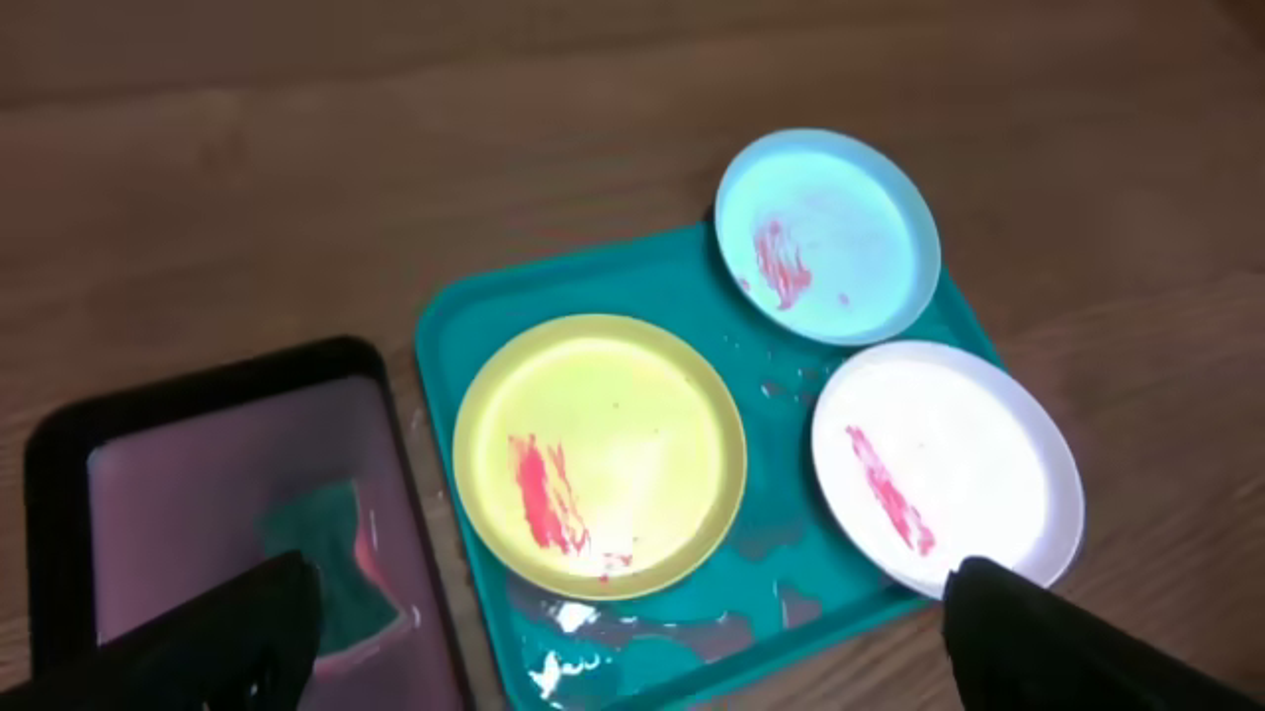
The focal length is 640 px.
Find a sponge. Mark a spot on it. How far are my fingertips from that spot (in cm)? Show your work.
Where the fingertips would meet: pixel (628, 584), depth ≈ 9.5 cm
Sponge: pixel (309, 526), depth ≈ 35.5 cm
Ahead = object depth - fingertip depth = 35.5 - 9.5 = 26.0 cm
Right of the fingertips ≈ -18.1 cm
Down from the fingertips ≈ 6.0 cm
Distance = sqrt(ahead^2 + right^2 + down^2) = sqrt(26.0^2 + (-18.1)^2 + 6.0^2) = 32.2 cm
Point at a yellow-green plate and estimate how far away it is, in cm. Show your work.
Pixel: (599, 447)
Edge pixels: (454, 469), (744, 445)
Apparent size = sqrt((744 - 454)^2 + (469 - 445)^2) = 291 px
Real size ≈ 18.7 cm
Depth = focal length * real size / apparent size = 640 * 18.7 / 291 = 41.1 cm
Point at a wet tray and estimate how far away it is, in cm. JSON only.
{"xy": [787, 591], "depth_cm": 41.3}
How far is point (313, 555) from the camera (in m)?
0.350
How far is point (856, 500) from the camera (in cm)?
43.8
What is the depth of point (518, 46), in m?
0.569
